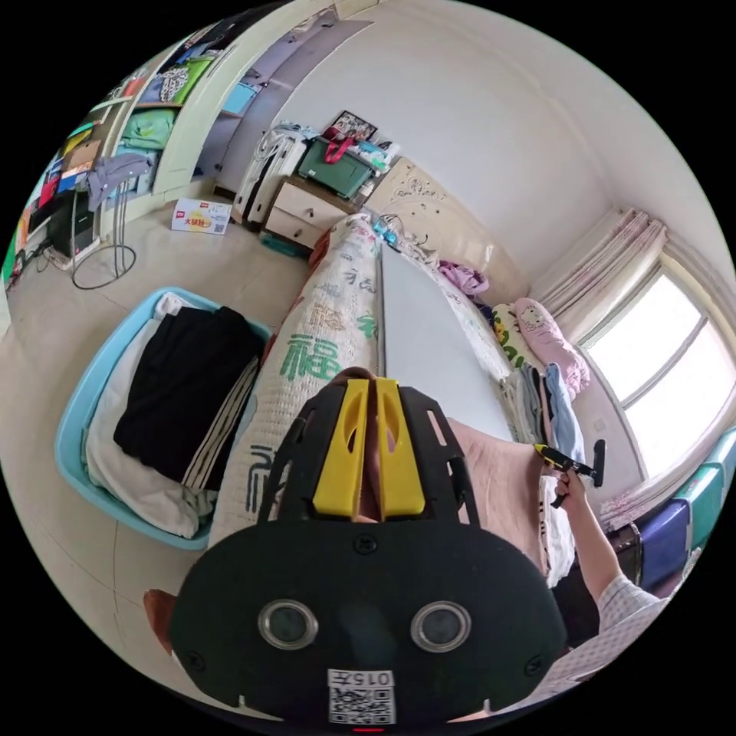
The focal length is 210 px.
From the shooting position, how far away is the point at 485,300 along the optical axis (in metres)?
1.86

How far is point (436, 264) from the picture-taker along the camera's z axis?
1.47m

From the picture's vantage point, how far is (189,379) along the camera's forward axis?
298 millimetres

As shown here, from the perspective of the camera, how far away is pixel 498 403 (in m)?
0.64

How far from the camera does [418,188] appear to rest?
1.30 m

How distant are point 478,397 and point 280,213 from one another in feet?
4.86

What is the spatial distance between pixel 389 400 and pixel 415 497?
50 millimetres

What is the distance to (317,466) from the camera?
71 millimetres

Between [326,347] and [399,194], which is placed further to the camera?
[399,194]

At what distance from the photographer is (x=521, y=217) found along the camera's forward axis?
54.82 inches

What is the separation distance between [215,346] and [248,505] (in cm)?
34.0

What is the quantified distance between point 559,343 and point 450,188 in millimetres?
1481

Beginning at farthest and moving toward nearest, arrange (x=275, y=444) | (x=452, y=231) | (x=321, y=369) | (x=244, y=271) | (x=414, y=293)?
(x=452, y=231) → (x=244, y=271) → (x=414, y=293) → (x=321, y=369) → (x=275, y=444)

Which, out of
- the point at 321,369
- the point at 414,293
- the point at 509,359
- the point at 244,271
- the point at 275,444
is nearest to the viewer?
the point at 275,444

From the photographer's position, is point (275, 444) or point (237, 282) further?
point (237, 282)

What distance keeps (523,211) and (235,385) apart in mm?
2479

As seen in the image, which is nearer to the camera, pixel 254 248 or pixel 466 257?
pixel 254 248

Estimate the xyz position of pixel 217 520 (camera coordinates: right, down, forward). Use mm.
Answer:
(-145, 137, 142)

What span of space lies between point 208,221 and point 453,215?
1.84 m

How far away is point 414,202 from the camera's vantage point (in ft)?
4.56

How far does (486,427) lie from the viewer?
474mm

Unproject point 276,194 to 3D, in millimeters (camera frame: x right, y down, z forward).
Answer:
(-605, -1143, 995)

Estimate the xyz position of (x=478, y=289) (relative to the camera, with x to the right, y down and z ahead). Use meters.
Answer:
(0.918, -0.733, 1.638)
